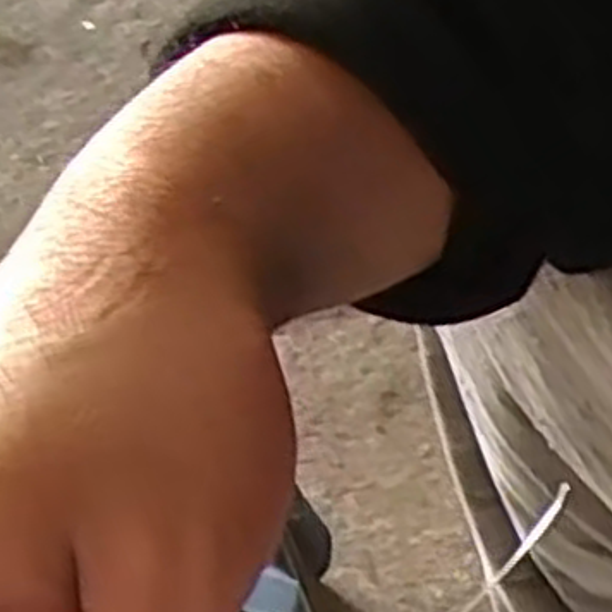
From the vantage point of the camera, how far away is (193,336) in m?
0.221

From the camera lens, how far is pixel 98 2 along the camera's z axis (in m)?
1.421

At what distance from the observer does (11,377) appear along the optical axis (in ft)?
0.692

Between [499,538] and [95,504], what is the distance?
0.420 metres

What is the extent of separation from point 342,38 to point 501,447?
25.4cm

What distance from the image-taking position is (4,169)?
4.016ft

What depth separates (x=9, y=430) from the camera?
0.676 feet

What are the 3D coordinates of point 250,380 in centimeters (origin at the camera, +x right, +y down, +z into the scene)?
(-1.0, 1.4, 22.1)

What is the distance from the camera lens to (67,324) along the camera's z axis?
0.217 meters

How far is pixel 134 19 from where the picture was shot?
134.9cm

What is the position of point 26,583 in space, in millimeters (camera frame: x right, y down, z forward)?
(-48, 47, 204)

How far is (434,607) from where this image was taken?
86.4 cm

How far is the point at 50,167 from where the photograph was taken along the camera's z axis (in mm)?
1222

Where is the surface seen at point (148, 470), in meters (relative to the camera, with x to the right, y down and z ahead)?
(-0.027, 0.028, 0.207)

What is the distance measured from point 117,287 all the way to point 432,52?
0.360 ft
